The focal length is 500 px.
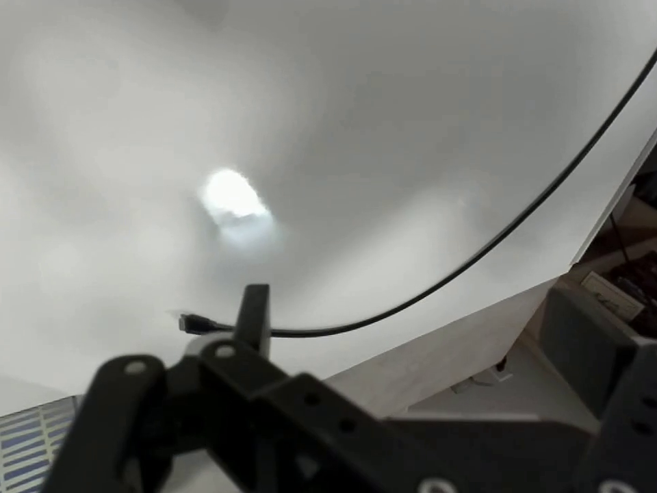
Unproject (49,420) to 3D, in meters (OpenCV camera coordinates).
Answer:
(-0.144, 0.089, 0.255)

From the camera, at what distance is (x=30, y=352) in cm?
23.6

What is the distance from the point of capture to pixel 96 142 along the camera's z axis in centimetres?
18.7

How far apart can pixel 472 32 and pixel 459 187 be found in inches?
4.28

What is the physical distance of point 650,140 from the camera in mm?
442

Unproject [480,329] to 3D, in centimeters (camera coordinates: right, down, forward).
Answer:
(16.4, 9.0, 54.8)

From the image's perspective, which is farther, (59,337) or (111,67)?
(59,337)

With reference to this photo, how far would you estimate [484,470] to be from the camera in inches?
3.27

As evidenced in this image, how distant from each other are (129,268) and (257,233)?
0.07 metres

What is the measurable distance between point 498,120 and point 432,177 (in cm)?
5.3

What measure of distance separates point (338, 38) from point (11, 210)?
0.479 ft

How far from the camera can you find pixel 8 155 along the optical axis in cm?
17.3

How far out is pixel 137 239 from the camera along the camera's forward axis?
22.6cm

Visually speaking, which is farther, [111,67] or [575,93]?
[575,93]

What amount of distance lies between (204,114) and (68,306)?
110mm

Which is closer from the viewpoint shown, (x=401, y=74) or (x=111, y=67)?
(x=111, y=67)

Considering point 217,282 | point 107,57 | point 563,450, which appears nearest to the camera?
point 563,450

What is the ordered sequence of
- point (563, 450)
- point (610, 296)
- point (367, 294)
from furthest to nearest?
1. point (610, 296)
2. point (367, 294)
3. point (563, 450)

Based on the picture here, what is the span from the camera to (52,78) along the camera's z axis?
16.5 centimetres

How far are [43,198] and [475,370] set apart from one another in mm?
573

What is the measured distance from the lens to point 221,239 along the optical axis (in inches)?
9.94

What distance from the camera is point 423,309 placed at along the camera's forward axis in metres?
0.43

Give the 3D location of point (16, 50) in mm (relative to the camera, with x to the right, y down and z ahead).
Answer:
(-97, -61, 154)
